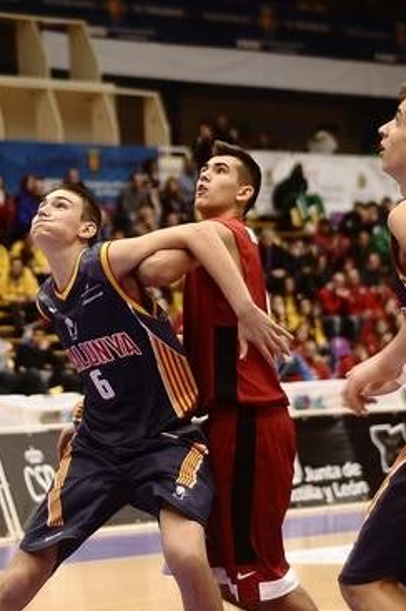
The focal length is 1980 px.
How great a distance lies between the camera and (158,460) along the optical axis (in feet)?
22.2

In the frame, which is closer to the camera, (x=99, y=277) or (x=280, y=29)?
(x=99, y=277)

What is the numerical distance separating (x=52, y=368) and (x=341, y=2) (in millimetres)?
19346

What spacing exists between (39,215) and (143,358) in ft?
2.27

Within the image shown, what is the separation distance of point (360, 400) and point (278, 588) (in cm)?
260

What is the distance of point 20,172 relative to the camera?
2713cm

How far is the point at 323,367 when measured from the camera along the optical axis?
23.8 meters

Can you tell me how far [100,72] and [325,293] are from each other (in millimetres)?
7688

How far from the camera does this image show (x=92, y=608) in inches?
468

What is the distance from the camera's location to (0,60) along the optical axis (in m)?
32.3

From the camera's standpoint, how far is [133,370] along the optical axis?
685 cm

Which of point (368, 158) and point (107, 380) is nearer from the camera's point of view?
point (107, 380)

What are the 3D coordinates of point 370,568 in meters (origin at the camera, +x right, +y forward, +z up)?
(0.47, 5.59, -0.75)

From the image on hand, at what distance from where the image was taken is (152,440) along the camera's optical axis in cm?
680

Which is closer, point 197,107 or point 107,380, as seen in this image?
point 107,380

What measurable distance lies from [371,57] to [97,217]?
1132 inches

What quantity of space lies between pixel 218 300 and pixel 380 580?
1.54 metres

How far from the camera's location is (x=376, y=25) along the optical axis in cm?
3588

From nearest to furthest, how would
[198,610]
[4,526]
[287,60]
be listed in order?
[198,610] < [4,526] < [287,60]

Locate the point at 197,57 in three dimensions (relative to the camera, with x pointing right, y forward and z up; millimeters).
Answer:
(-96, 33321, 4144)

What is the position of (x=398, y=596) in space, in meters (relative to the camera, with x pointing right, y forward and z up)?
(0.55, 5.59, -0.83)

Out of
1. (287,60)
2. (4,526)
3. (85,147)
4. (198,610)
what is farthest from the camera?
(287,60)

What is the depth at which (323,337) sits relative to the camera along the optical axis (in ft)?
81.5
